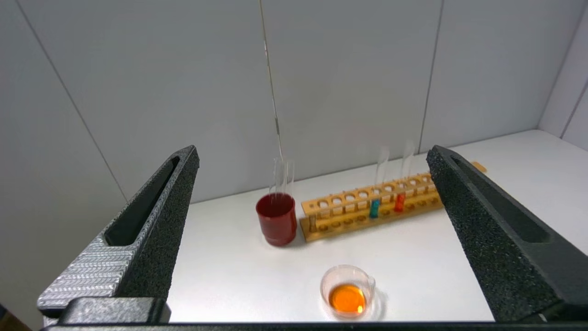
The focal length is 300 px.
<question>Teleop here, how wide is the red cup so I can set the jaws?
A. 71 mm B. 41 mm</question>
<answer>A</answer>
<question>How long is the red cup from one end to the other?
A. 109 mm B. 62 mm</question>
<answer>A</answer>
